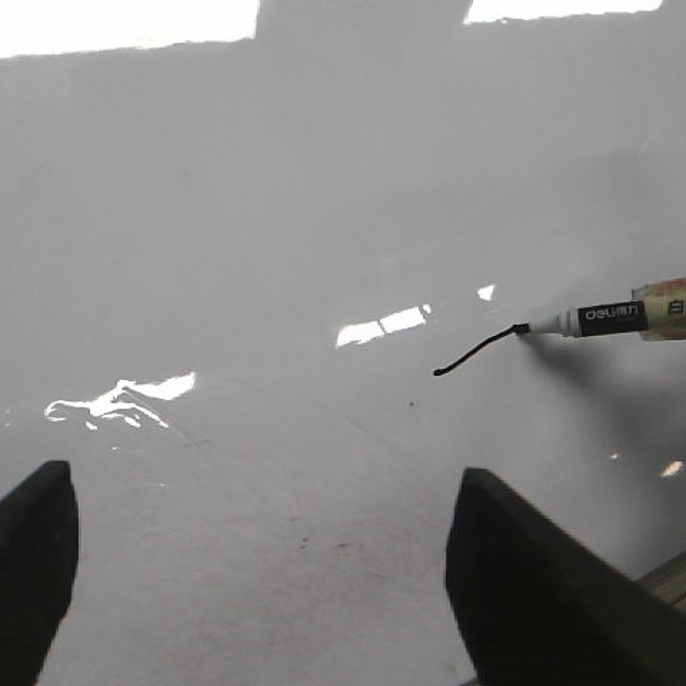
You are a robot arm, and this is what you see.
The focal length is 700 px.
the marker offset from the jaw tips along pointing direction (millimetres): 186
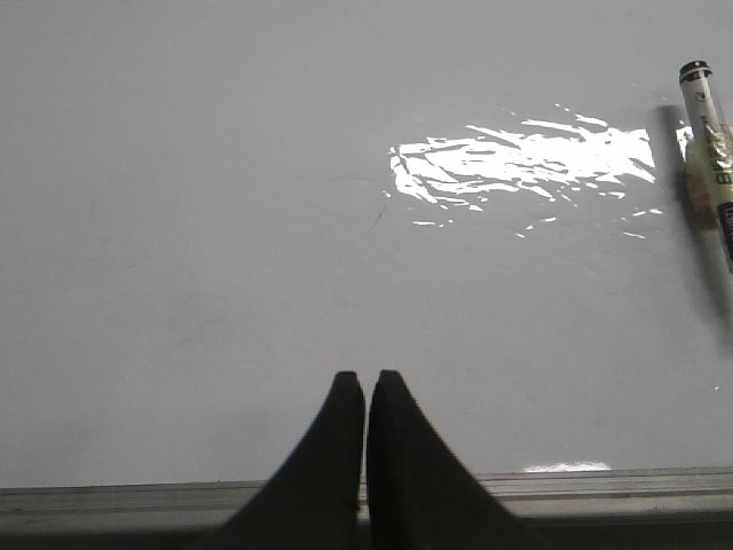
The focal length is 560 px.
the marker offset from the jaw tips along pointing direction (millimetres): 178
